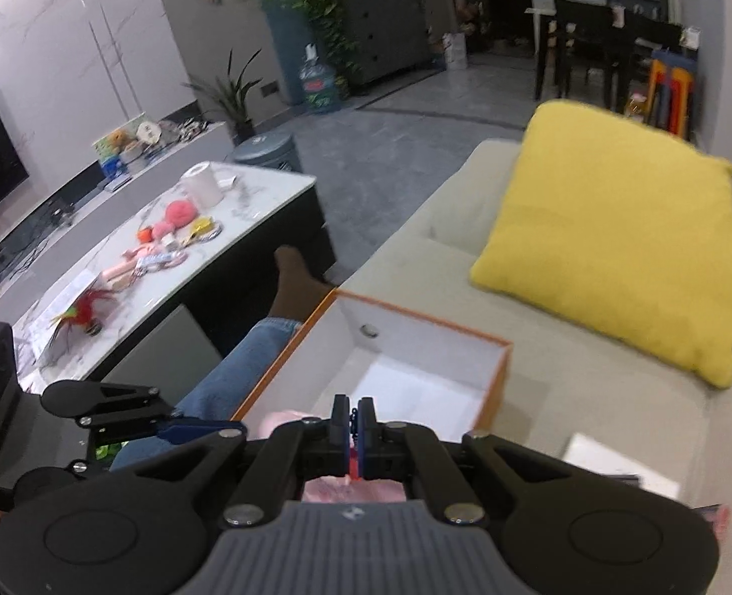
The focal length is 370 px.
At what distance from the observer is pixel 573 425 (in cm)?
37.4

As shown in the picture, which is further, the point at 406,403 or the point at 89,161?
the point at 89,161

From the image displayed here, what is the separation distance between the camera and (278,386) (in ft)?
1.302

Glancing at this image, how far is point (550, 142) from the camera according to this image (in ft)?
1.556

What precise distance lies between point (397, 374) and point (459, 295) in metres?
0.172

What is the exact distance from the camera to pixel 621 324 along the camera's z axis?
38.8 centimetres

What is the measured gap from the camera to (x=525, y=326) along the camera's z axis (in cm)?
49.1

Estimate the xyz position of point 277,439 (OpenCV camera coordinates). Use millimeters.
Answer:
(-21, 34, 84)

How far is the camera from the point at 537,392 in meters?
0.419

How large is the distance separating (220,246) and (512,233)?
72.0 cm

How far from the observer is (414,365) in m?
0.474

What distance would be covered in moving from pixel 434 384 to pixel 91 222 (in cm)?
201.8

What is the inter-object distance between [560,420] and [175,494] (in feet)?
1.428

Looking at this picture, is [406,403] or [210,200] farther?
[210,200]

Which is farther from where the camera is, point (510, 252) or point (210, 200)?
point (210, 200)

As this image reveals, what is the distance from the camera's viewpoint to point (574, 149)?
17.81 inches

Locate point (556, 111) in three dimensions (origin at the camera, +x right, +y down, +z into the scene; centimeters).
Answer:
(29.9, -30.1, 48.9)

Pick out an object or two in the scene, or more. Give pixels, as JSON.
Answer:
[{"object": "paper roll", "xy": [204, 184]}]
